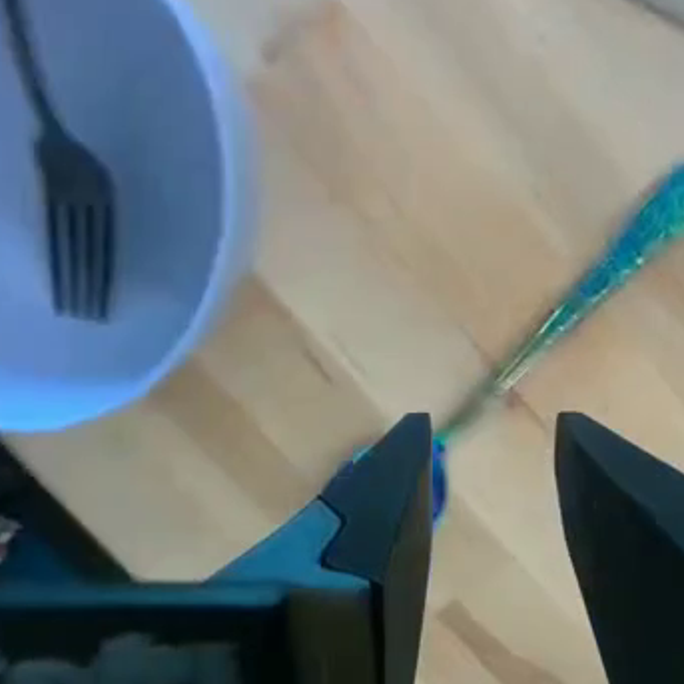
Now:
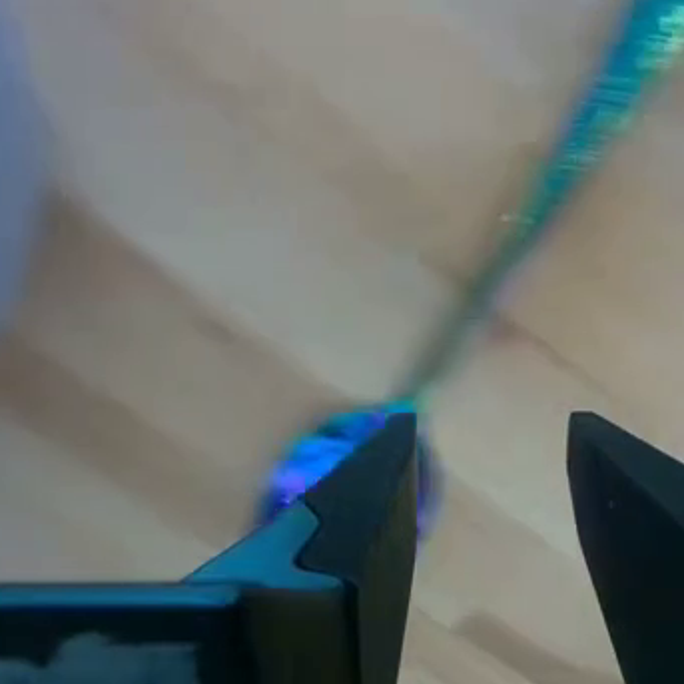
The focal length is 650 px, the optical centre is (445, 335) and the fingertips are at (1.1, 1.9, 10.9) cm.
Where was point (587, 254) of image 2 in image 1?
[579, 362]
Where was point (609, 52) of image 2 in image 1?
[617, 238]
